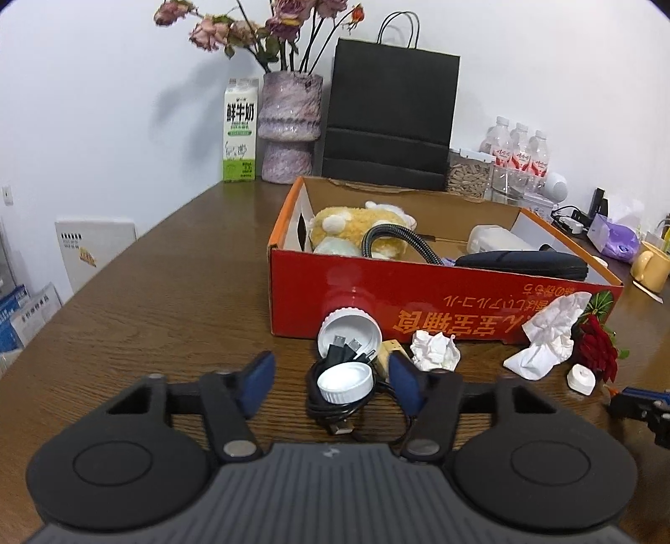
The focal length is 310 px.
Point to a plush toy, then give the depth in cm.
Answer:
(356, 226), 30.8 cm

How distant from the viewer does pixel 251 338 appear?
8.86 inches

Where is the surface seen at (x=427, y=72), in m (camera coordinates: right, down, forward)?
(0.188, -0.415, 0.504)

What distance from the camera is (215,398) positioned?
0.080 m

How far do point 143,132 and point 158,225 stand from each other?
19.83 inches

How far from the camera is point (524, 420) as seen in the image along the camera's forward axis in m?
0.062

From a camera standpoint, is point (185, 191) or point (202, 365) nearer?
point (202, 365)

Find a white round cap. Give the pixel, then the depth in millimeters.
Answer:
(344, 381), 167 millimeters

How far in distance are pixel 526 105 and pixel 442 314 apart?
0.736m

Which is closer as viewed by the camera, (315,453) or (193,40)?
(315,453)

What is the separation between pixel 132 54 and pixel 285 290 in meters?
0.894

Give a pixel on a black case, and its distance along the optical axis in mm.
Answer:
(519, 263), 236 mm

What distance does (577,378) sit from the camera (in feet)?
0.620

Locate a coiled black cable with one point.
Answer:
(330, 411)

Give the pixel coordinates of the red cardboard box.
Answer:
(440,309)

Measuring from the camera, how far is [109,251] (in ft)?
2.796

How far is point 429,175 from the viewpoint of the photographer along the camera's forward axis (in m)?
0.604

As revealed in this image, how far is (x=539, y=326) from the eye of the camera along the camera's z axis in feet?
0.681

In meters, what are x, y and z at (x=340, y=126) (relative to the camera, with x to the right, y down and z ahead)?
(0.015, -0.307, 0.575)

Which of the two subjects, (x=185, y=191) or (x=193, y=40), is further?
(x=185, y=191)

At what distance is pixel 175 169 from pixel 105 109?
0.331m

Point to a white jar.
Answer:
[349,334]

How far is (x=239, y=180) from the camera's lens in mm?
645
